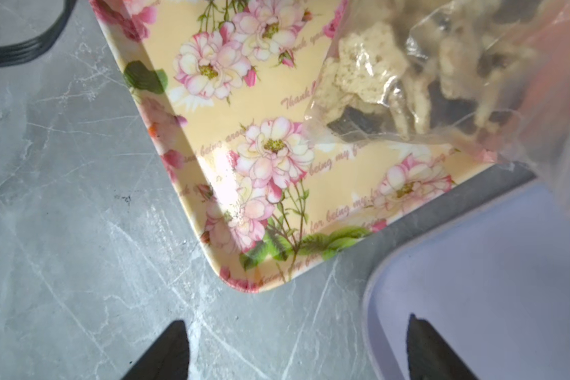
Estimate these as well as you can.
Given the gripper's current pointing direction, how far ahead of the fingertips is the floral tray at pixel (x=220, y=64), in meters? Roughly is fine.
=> About 0.12 meters along the axis.
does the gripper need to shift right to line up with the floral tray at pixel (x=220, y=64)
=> no
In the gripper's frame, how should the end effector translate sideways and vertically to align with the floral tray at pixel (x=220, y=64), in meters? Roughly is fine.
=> Move 0.04 meters to the left and 0.04 meters up.
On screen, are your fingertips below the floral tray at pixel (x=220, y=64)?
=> Yes.
